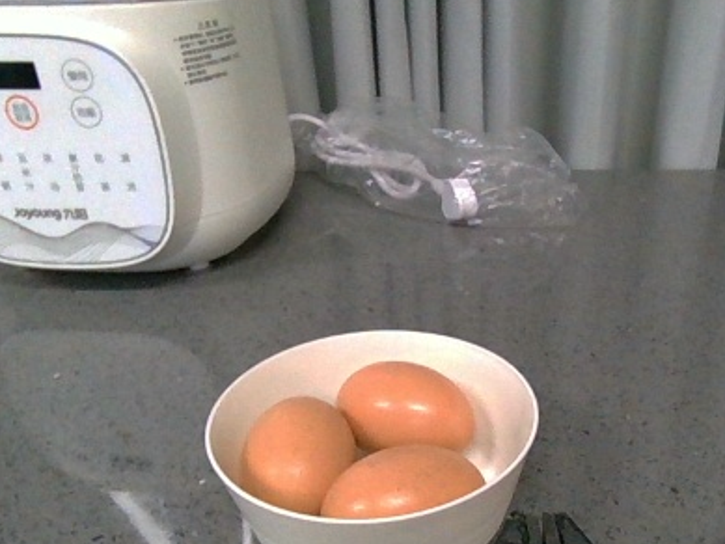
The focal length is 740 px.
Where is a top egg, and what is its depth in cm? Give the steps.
Position in the image: (397, 403)
Opposite edges: (338, 406), (470, 406)
Apparent size = 470 - 338 = 132 px
True size: about 5.2 cm
Depth = focal length * true size / apparent size = 740 * 5.2 / 132 = 29.2 cm
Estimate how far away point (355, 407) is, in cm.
28.9
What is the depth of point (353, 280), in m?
0.480
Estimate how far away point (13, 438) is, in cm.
33.3
